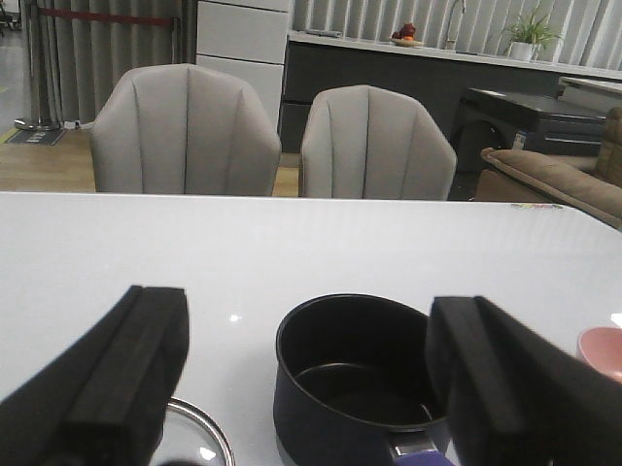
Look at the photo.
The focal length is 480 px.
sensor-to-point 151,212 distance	80.7cm
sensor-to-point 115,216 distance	77.5cm
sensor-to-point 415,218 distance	93.4cm
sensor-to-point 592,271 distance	81.8cm
